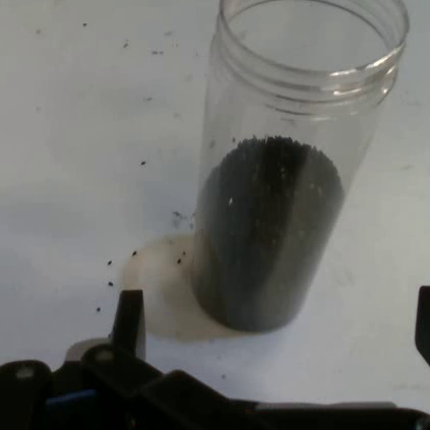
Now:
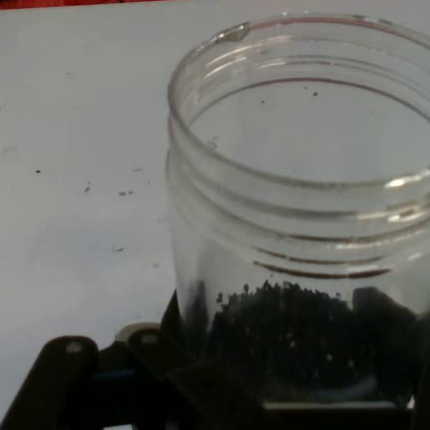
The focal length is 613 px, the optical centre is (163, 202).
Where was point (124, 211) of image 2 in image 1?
[155, 68]
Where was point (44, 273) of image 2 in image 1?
[89, 111]
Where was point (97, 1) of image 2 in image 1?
out of view
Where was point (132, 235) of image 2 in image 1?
[160, 89]
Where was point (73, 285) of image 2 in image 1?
[112, 122]
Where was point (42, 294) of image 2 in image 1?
[88, 126]
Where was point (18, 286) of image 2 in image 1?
[70, 118]
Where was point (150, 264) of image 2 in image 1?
[173, 113]
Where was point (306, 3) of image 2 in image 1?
out of view
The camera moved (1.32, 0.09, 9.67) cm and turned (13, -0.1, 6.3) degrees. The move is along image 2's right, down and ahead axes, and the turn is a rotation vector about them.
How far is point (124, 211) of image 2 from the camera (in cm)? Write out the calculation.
Match in image 1: (155, 68)
Lens distortion: small
Without the rotation = (155, 68) rotated by (-13, 0.1, -6.3) degrees = (149, 210)
Disparity in x = 149 - 124 = 25 px
Pixels from centre = 149 - 163 = -14 px
Depth = (focal length * move right - pixels from centre * move ahead) / disparity = (613 * 1.32 - (-14) * 9.67) / 25 = (809.16 - (-135.38)) / 25 = 944.54 / 25 = 37.8 cm
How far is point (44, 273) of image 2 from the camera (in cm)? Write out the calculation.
Match in image 1: (89, 111)
Lens distortion: small
Without the rotation = (89, 111) rotated by (-13, 0.1, -6.3) degrees = (89, 259)
Disparity in x = 89 - 44 = 45 px
Pixels from centre = 89 - 163 = -74 px
Depth = (focal length * move right - pixels from centre * move ahead) / disparity = (613 * 1.32 - (-74) * 9.67) / 45 = (809.16 - (-715.58)) / 45 = 1524.74 / 45 = 33.9 cm
